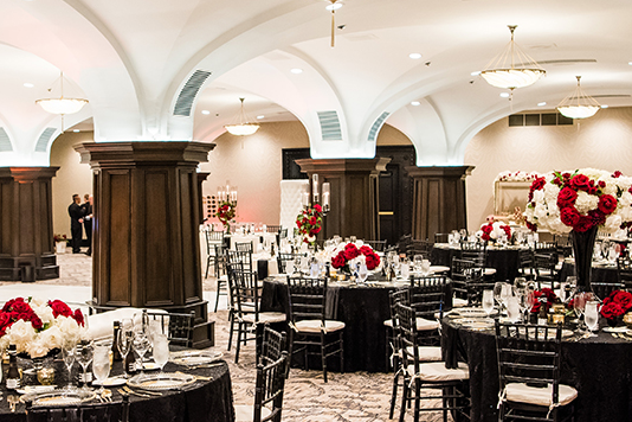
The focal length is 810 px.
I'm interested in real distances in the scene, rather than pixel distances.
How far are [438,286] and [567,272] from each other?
16.6ft

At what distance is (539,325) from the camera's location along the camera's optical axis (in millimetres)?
5152

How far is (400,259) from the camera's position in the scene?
381 inches

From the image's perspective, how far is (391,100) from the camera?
13.9 meters

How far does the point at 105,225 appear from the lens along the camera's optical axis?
9.02 metres

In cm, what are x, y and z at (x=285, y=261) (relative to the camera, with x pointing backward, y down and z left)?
(-1065, 66, 40)

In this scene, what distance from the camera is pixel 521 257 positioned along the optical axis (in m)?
13.1

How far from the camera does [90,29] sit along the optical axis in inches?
306

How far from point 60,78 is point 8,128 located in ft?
11.9

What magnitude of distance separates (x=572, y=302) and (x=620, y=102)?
15609 millimetres

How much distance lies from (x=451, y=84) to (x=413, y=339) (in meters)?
10.0

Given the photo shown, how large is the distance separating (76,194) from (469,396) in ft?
66.1

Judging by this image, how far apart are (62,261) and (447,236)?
32.3 feet

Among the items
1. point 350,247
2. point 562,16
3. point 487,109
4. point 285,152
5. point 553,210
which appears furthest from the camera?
point 285,152

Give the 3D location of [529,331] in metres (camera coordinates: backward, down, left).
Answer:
(-5.41, 0.79, -1.39)

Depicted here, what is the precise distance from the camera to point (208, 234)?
16.8 m

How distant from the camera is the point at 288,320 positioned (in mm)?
8482

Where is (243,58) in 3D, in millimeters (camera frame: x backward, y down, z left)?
(-9221, -1718, 828)

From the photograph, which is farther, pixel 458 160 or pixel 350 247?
pixel 458 160

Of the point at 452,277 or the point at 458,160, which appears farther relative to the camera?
the point at 458,160

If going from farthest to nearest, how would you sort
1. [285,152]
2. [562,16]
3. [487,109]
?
1. [285,152]
2. [487,109]
3. [562,16]

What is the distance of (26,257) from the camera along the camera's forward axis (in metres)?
16.5

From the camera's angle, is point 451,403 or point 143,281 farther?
point 143,281
